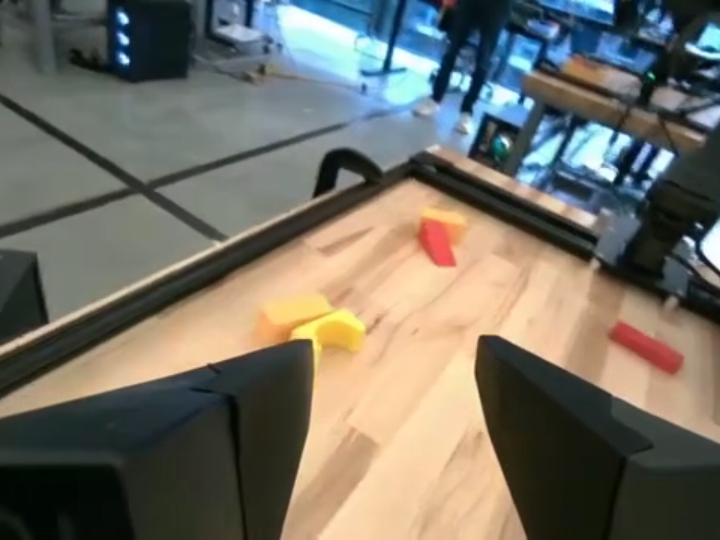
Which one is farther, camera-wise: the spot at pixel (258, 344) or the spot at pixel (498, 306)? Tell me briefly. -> the spot at pixel (498, 306)
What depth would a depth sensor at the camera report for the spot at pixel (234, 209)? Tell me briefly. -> Looks like 2.25 meters.
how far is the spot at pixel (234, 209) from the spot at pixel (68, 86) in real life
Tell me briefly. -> roughly 1.62 meters
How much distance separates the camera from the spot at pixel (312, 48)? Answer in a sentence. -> The spot at pixel (312, 48) sits about 4.96 meters away.
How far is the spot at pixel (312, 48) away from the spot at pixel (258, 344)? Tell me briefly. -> roughly 5.11 meters
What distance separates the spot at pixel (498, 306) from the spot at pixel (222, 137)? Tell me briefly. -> Somewhere around 2.62 meters.
